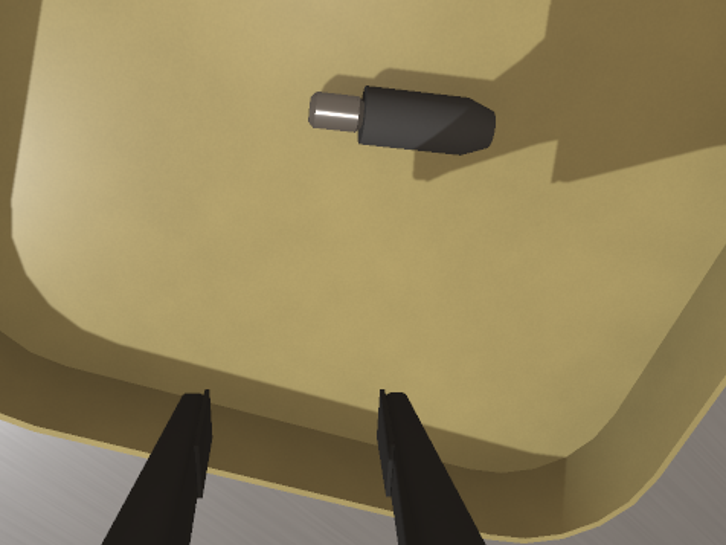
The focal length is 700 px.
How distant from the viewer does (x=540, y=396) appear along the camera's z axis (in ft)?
0.791

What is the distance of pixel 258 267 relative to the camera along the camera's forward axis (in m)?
0.211

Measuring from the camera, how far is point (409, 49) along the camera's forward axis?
0.186m

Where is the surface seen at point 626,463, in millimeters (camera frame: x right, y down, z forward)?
(85, 62, 233)

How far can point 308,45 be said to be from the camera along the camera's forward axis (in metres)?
0.183

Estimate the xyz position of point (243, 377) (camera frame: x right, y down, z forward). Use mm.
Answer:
(-39, 35, 229)

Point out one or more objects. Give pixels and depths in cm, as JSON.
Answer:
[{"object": "tray", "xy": [327, 263], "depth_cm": 21.2}, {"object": "plug", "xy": [406, 119], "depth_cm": 17.9}]

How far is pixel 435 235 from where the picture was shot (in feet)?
0.693

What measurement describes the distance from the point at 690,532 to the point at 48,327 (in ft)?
0.819

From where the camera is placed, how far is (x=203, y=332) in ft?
0.722

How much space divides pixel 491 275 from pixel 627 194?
45 millimetres

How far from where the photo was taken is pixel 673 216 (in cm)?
21.4

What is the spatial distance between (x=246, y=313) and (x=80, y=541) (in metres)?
0.121

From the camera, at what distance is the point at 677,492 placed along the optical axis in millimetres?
270
